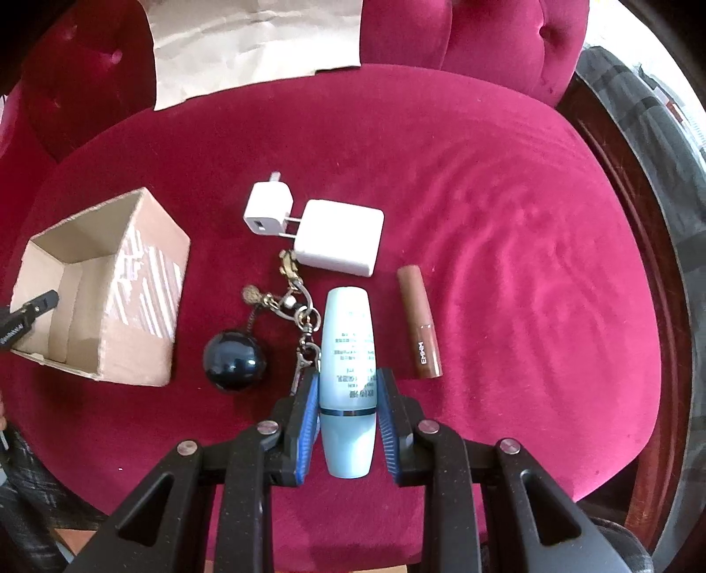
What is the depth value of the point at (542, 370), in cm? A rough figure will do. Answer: Roughly 17 cm from the viewpoint.
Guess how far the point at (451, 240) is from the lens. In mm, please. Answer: I'd estimate 193 mm.
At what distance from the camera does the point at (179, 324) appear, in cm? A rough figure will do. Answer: Depth: 17 cm.
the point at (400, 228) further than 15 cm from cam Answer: yep
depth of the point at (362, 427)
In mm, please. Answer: The point at (362, 427) sits about 107 mm away.
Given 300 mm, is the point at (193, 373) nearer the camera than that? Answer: yep
